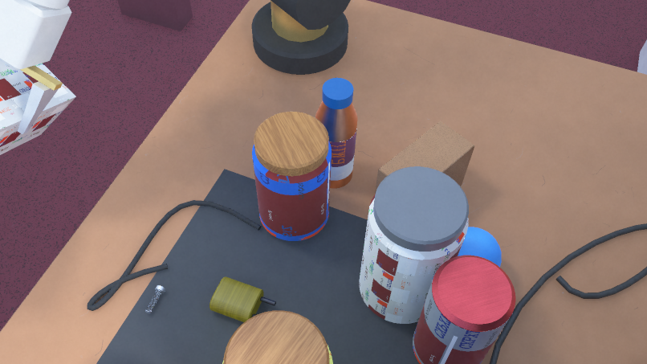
Where along the depth axis is the can at (462, 316), counting from the camera in cm?
Answer: 46.4 centimeters
How much distance separates the camera from the surface at (401, 243) in cm?
Answer: 47.8 centimeters
Please estimate how far the jar at (410, 239) lies from the plug at (238, 300). (Unit: cm)
Answer: 19.6 centimeters
How far into the scene is the plug at (238, 300), counting from the camera in cm?
Answer: 58.0 centimeters
Compared with the jar at (410, 239), is the bottle at (339, 128) closer to the camera? Return a boolean.
Answer: false
Does the surface at (302, 235) appear closer to the camera than the surface at (259, 47) in this picture? Return a boolean.
Answer: true
How far is the surface at (99, 28) beyond the surface at (438, 195) as seen from the camera in cm?
Answer: 140.2 centimeters
Which of the surface at (338, 362) or the surface at (198, 65) is the shorter distance from the camera?
Answer: the surface at (338, 362)
